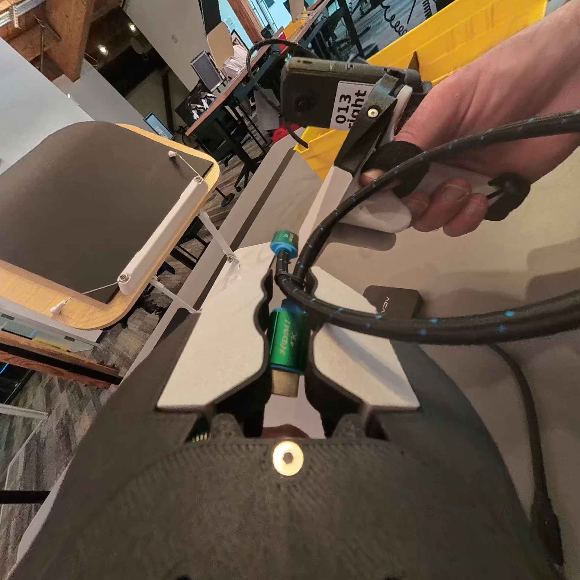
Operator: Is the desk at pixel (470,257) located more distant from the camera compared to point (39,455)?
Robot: no
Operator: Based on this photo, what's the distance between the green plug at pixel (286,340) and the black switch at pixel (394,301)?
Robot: approx. 18.0 cm
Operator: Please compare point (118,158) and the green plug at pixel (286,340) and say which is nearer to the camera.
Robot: the green plug at pixel (286,340)
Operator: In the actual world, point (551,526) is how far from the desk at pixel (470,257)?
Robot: approx. 19.9 cm
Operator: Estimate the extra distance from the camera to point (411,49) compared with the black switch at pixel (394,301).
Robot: approx. 14.4 cm
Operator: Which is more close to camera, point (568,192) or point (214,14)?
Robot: point (568,192)
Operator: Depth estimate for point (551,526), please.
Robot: approx. 13.2 cm
